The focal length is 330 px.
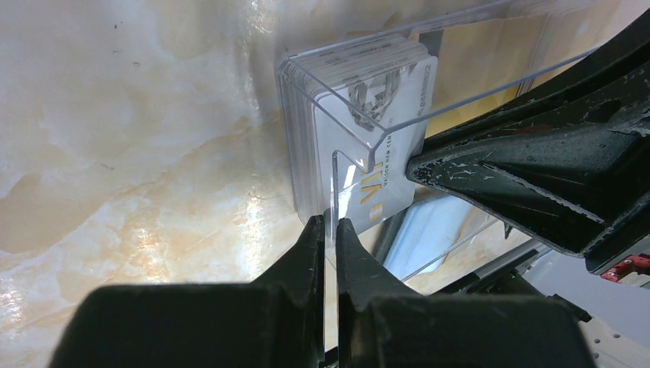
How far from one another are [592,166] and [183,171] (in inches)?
6.12

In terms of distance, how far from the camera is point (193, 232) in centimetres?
15.2

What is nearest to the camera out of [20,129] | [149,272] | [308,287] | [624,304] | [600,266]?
[308,287]

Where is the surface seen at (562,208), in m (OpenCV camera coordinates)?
(0.098, 0.010, 0.139)

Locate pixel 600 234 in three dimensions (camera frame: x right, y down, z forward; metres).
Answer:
(0.101, 0.019, 0.122)

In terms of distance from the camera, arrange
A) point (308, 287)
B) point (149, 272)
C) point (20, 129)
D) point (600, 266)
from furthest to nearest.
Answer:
point (149, 272), point (600, 266), point (20, 129), point (308, 287)

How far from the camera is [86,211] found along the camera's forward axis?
0.120 meters

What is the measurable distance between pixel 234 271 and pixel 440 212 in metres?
0.164

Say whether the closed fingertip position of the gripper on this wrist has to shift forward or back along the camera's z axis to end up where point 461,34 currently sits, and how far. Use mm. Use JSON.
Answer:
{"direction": "forward", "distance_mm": 23}

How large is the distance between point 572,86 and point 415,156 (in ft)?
0.213

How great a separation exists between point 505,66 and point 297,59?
155 mm

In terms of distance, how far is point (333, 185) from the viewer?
13.9 cm

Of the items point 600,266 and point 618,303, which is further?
point 618,303

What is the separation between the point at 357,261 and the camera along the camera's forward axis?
94 millimetres

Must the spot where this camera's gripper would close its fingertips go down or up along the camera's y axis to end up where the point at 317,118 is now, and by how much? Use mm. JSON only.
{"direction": "up", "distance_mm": 42}

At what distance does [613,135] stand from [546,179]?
28mm

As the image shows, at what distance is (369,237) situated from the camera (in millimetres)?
244

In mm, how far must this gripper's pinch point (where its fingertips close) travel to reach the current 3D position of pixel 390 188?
38

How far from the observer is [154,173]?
12.6 cm

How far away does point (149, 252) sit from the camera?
0.145 metres

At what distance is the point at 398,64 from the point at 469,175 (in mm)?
60

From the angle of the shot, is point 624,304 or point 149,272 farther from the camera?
point 624,304

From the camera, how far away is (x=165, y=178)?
130 millimetres

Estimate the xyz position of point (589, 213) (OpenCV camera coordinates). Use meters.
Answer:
(0.096, 0.011, 0.122)

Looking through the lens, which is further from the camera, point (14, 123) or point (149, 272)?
point (149, 272)

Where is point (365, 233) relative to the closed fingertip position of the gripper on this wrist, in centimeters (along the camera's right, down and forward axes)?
(2.5, 1.6, 8.9)

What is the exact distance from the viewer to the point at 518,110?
0.130 meters
